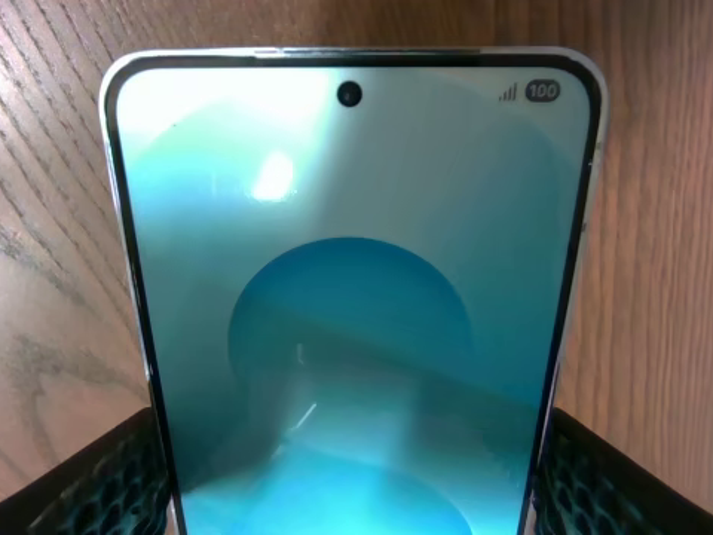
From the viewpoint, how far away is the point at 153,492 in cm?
9.0

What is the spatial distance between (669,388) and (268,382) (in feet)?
1.155

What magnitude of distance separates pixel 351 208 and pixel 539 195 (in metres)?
0.028

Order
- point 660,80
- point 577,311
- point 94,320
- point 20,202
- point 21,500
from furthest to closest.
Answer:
point 577,311 > point 660,80 > point 94,320 > point 20,202 > point 21,500

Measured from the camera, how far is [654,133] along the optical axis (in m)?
0.233

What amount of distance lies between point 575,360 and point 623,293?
0.161 ft

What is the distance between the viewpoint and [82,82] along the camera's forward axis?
15.8cm

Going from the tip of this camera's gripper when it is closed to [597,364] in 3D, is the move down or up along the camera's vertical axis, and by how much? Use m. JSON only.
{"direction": "down", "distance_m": 0.027}

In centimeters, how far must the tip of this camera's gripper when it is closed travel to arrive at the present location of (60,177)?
14.4

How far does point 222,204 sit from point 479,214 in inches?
1.56

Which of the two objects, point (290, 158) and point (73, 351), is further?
point (73, 351)

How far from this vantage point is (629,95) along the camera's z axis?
0.219 m

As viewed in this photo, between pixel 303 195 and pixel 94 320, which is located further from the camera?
pixel 94 320

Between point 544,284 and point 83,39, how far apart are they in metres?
0.160

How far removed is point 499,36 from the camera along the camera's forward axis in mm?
191

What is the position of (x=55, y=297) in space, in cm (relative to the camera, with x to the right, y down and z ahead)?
(-12.2, 1.2, 19.1)

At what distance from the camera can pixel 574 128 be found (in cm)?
6.9

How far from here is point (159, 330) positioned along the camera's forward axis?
0.081m

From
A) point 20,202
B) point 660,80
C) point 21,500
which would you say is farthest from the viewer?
point 660,80

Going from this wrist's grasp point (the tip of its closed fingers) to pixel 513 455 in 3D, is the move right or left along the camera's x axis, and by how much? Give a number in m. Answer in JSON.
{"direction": "right", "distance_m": 0.032}

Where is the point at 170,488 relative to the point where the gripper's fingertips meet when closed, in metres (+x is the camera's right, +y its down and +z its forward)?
(-0.034, 0.010, 0.000)

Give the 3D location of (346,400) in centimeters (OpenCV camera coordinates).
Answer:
(-0.2, 2.4, 8.5)

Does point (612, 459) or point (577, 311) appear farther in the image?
point (577, 311)

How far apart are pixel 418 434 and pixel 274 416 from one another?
2.6cm

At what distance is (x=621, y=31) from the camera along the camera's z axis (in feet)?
0.668

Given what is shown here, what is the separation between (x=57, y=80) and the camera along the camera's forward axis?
0.156 metres

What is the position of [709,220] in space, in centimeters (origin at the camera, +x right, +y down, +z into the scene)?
(19.6, -2.6, 27.1)
